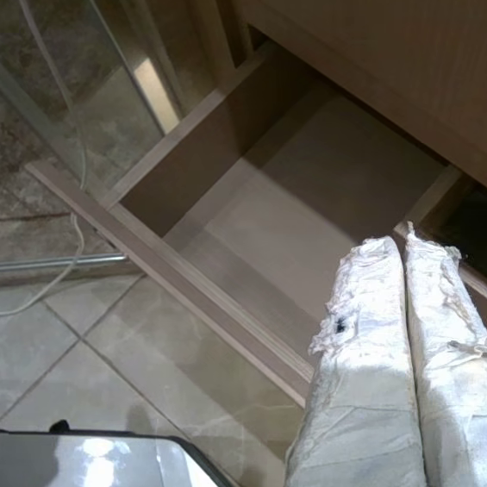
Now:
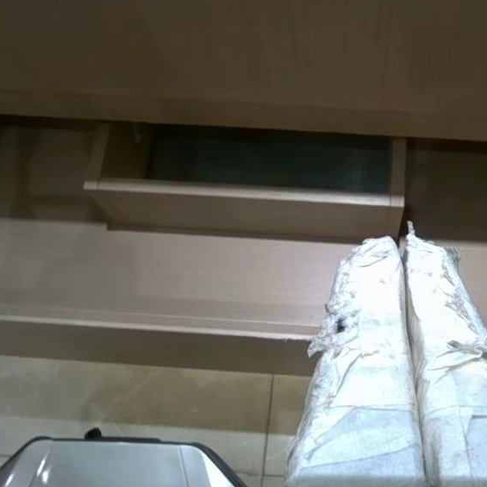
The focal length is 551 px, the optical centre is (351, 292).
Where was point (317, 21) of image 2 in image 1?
out of view
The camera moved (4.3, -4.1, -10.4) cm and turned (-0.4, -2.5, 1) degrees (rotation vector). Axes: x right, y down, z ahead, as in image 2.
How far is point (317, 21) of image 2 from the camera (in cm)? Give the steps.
In image 1: out of view, so can't triangulate
Depth ≈ 49.8 cm
